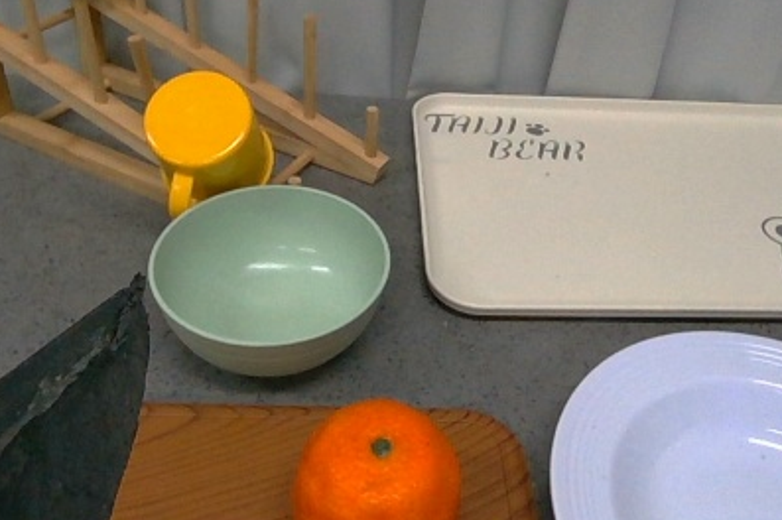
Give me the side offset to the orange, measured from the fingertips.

17 millimeters to the left

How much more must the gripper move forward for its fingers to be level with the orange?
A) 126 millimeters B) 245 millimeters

A)

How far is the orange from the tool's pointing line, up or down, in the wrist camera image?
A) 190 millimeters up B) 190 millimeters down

B)

